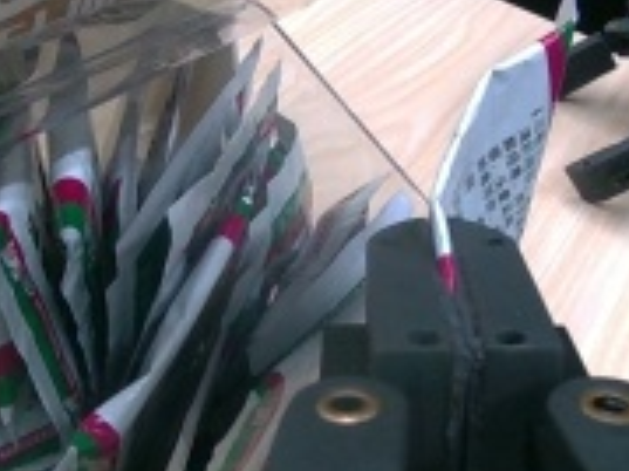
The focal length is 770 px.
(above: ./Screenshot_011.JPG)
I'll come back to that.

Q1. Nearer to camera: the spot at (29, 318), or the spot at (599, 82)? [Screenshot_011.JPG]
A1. the spot at (29, 318)

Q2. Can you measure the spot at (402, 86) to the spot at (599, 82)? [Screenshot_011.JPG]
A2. about 12.7 centimeters

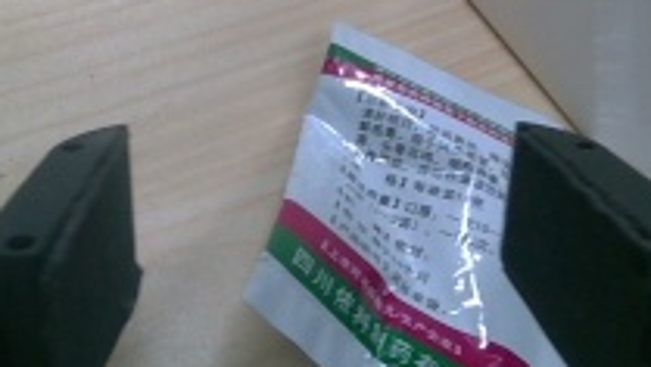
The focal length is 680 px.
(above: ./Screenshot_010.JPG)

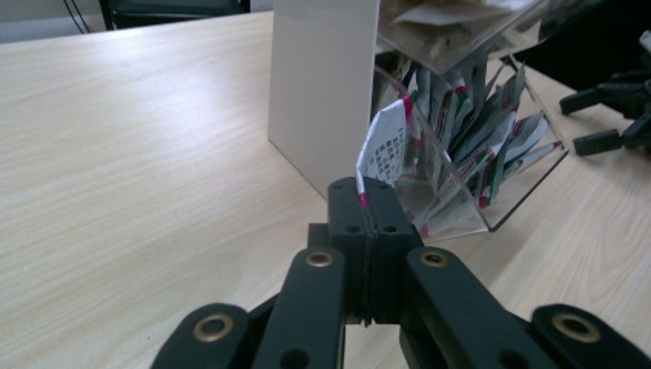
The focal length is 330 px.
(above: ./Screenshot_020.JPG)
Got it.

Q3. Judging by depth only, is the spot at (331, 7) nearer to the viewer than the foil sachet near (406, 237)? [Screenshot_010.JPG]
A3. no

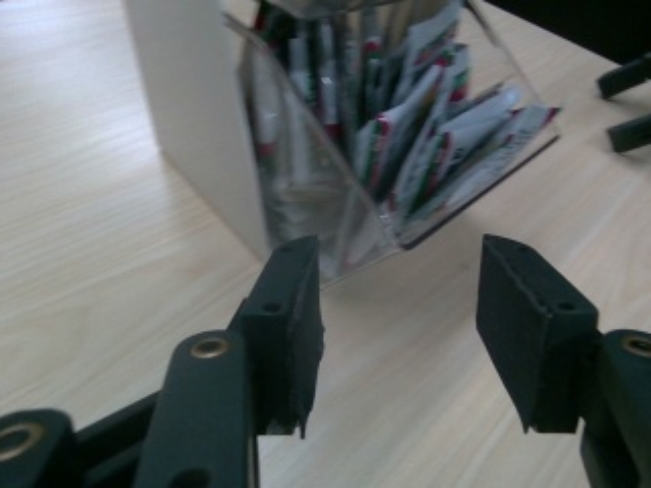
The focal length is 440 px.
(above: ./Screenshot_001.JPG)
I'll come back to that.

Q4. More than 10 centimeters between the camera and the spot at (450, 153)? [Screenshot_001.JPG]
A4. yes

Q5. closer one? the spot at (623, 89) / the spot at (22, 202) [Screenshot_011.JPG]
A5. the spot at (22, 202)

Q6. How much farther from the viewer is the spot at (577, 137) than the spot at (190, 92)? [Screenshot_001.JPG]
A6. about 14.6 centimeters

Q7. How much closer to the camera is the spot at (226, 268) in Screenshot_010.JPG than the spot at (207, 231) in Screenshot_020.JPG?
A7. 10.2 centimeters

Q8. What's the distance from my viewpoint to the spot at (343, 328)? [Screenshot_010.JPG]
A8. about 12.3 centimeters

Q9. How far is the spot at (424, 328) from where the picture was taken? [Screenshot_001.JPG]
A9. about 22.7 centimeters

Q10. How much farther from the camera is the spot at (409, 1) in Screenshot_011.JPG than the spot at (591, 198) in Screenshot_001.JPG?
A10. 19.9 centimeters

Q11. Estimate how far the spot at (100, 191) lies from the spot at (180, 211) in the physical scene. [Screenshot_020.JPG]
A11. about 6.0 centimeters

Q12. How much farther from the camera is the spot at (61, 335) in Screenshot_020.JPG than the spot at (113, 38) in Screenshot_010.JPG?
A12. 2.3 centimeters

